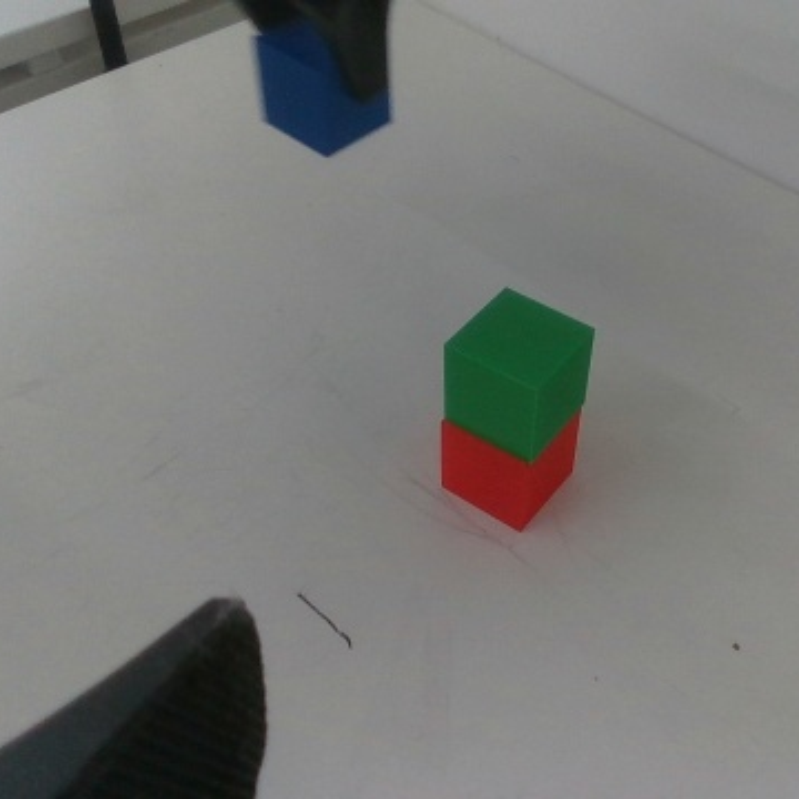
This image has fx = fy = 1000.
> Would the hand remain short of the green cube following a 70 centimeters forward move along its axis?
No
> how far sideways is the green cube from the tool tip
(in cm)
0.7 centimeters left
